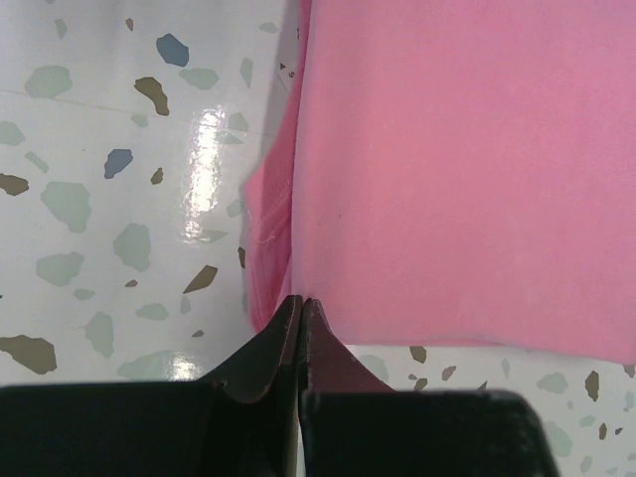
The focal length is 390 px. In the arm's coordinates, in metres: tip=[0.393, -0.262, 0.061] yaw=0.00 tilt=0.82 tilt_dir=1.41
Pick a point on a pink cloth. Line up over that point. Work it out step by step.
Pink cloth: pixel (460, 171)
Going straight down, the gripper lands at: (292, 289)
Offset right in the image ≈ 0.085 m
Offset up in the image ≈ 0.059 m
Image right, in the arm's axes = (cos(yaw), sin(yaw)) = (cos(0.00), sin(0.00)) = (1.000, 0.000)
Image up, in the arm's axes = (-sin(yaw), cos(yaw)) = (0.000, 1.000)
Move = offset right · image right + offset up · image up = 0.085 · (1.000, 0.000) + 0.059 · (0.000, 1.000) = (0.085, 0.059) m
Target = tip + move = (0.393, -0.262) + (0.085, 0.059) = (0.478, -0.203) m
Distance to move = √(0.085² + 0.059²) = 0.103 m
Lined up to begin with (within 0.02 m)? 0.103 ≥ 0.02, so no
